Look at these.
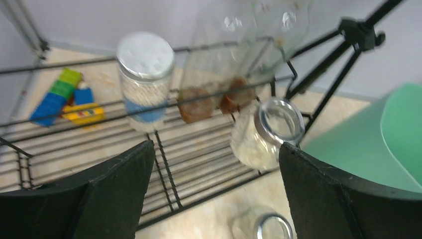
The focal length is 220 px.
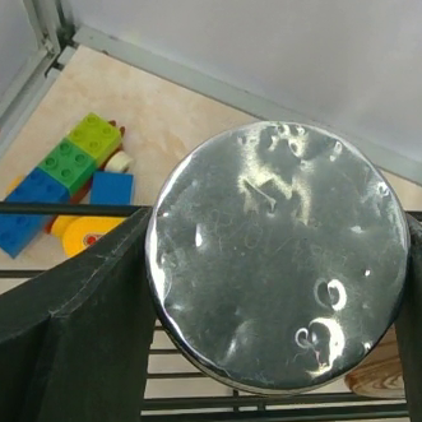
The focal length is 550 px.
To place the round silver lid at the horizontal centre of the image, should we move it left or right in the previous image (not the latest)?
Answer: right
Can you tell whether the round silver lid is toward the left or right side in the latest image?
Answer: right
